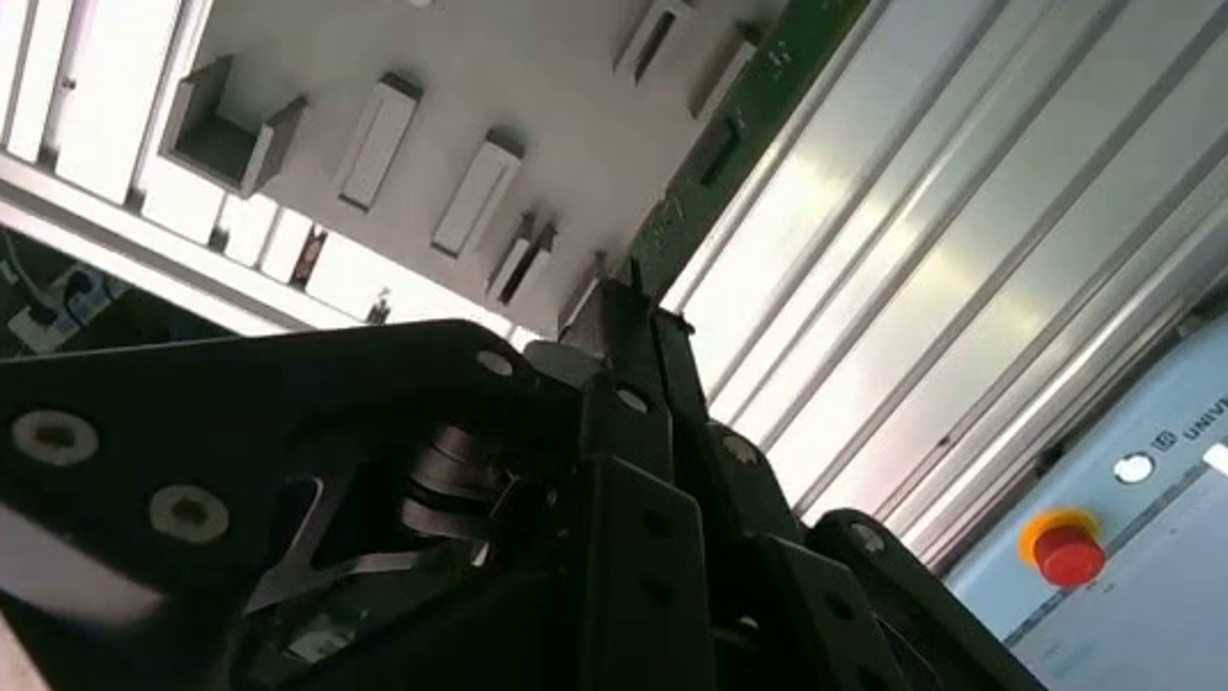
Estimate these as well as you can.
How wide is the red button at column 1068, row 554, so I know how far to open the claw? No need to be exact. 1 inch
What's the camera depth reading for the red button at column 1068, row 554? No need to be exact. 17 inches
